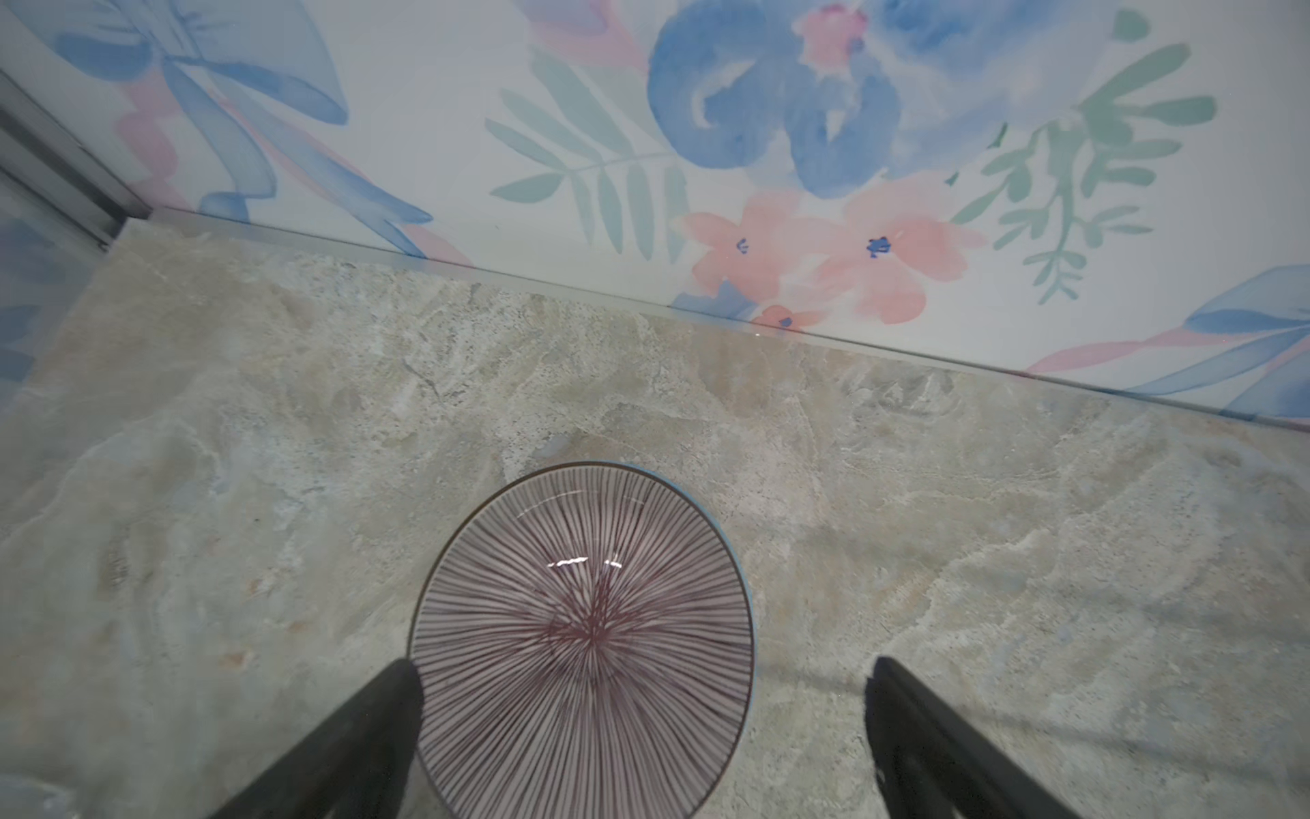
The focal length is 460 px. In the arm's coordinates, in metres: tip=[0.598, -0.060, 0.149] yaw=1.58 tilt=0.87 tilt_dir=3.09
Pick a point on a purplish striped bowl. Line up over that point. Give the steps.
Purplish striped bowl: pixel (580, 639)
Going straight down, the gripper lands at: (623, 659)
Error right in the picture ≈ -0.017 m
Error up in the picture ≈ 0.007 m
Picture right, in the arm's axes = (cos(yaw), sin(yaw)) = (cos(1.58), sin(1.58)) = (-0.009, 1.000)
Picture up, in the arm's axes = (-sin(yaw), cos(yaw)) = (-1.000, -0.009)
Move = error right × picture right + error up × picture up = -0.017 × (-0.009, 1.000) + 0.007 × (-1.000, -0.009) = (-0.007, -0.017) m
Target = tip + move = (0.598, -0.060) + (-0.007, -0.017) = (0.591, -0.077) m
Length of the move = √((-0.007)² + (-0.017)²) = 0.018 m
Lined up before moving (within 0.02 m)? 0.018 < 0.02, so yes
